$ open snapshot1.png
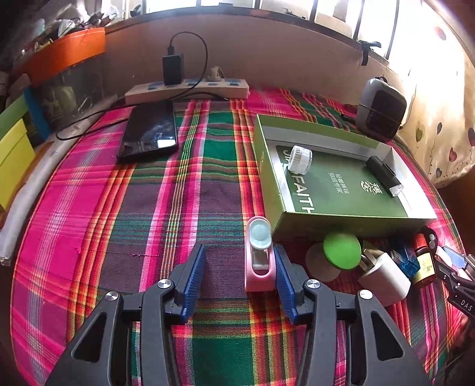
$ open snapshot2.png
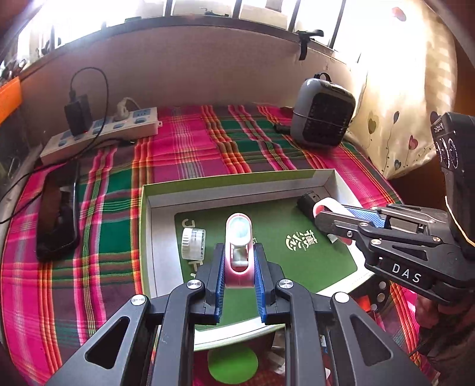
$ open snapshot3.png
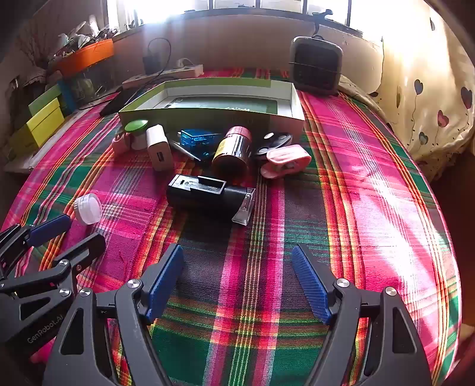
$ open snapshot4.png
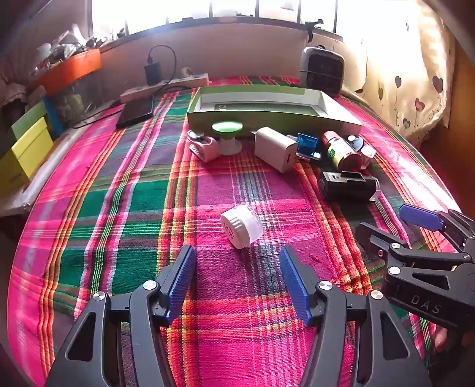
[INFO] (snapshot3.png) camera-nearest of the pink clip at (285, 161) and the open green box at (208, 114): the pink clip
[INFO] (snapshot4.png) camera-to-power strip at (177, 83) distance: 38.7 cm
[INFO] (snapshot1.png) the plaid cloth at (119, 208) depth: 14.2 cm
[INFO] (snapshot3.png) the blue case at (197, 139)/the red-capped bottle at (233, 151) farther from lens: the blue case
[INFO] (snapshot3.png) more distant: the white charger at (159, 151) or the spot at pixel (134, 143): the spot at pixel (134, 143)
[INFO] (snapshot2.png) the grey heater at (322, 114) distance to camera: 26.7 cm
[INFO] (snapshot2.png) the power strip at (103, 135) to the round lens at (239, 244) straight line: 28.7 cm
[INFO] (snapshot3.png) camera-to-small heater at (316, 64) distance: 27.9 cm
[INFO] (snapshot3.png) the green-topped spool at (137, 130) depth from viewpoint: 18.0 cm
